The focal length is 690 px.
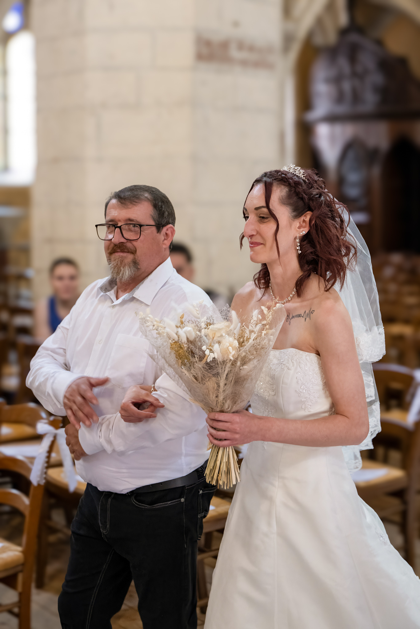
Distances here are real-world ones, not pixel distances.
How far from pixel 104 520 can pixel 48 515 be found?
1.68 metres

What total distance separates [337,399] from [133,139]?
4007 mm

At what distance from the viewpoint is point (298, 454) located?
1.98 metres

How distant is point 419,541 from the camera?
3949 mm

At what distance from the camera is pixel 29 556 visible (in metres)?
2.58

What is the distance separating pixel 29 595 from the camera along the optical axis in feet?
8.55

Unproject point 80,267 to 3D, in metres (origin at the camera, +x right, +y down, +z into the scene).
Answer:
(-1.05, -0.39, 5.62)

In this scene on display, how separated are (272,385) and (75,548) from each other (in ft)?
2.48

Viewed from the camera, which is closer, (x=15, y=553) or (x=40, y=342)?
(x=15, y=553)

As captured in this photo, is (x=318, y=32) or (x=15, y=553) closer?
(x=15, y=553)

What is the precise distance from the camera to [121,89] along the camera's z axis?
5.32 m

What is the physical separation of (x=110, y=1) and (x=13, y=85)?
11.6 m

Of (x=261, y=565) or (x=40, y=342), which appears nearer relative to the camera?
(x=261, y=565)

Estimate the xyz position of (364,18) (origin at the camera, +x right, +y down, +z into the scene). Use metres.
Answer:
(3.81, -7.30, 17.08)

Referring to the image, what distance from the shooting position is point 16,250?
13.3 meters

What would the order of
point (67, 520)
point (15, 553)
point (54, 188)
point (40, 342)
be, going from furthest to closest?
point (54, 188) > point (40, 342) > point (67, 520) > point (15, 553)

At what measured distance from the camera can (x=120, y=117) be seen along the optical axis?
5352mm

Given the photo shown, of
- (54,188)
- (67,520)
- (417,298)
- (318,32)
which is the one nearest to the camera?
(67,520)

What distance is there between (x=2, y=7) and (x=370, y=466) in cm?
1089

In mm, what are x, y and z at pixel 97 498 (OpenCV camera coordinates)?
(-326, 534, 2004)

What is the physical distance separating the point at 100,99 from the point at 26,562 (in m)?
3.78

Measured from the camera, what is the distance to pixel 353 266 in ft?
6.96

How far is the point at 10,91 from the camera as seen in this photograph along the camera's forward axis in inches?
622
